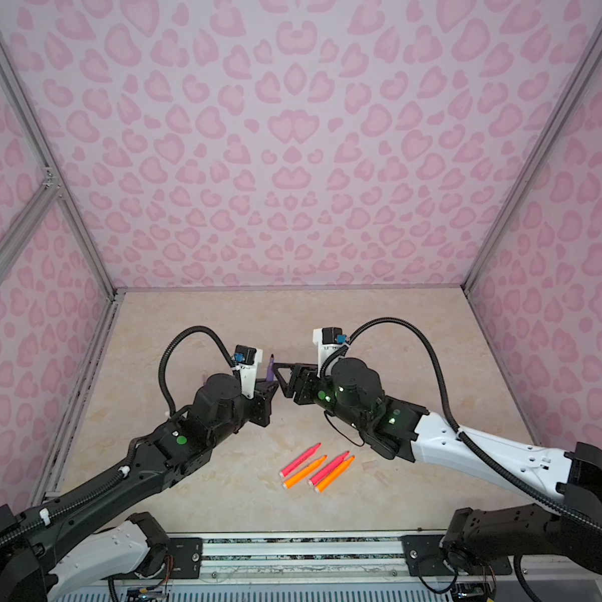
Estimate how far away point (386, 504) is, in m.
0.820
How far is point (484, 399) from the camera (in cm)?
98.1
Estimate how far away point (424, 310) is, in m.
1.181
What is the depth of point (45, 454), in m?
0.934
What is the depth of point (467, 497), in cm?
81.8
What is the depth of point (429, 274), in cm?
123.7
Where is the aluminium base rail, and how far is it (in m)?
(252, 568), 0.739 m
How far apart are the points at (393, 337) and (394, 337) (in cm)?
0.5
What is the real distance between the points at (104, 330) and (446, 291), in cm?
110.7
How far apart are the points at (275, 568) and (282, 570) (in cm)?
1.4
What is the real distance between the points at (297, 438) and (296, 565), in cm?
26.0
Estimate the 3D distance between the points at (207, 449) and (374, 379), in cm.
27.6
